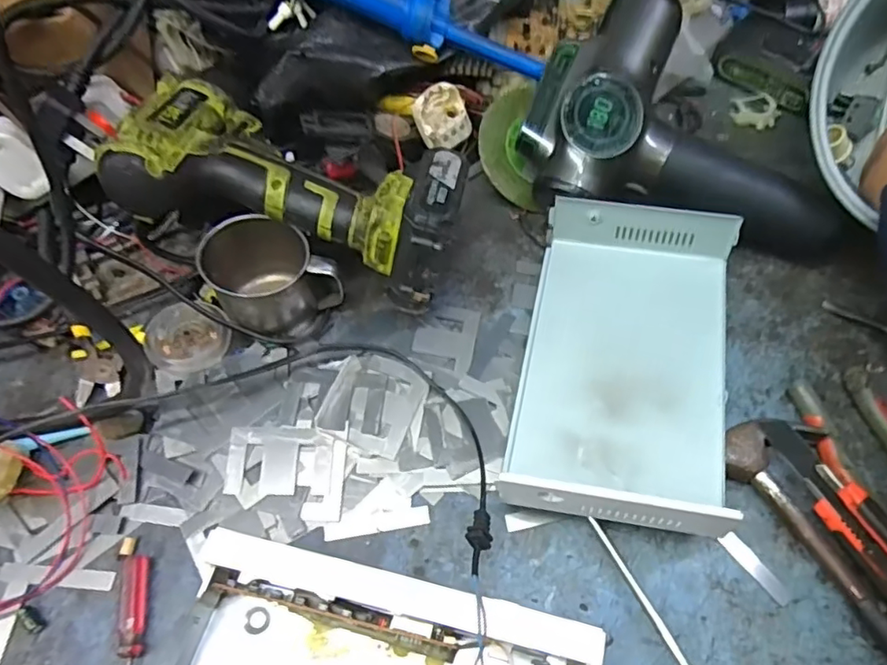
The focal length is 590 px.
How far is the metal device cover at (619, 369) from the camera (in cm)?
40.3
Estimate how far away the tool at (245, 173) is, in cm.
39.4
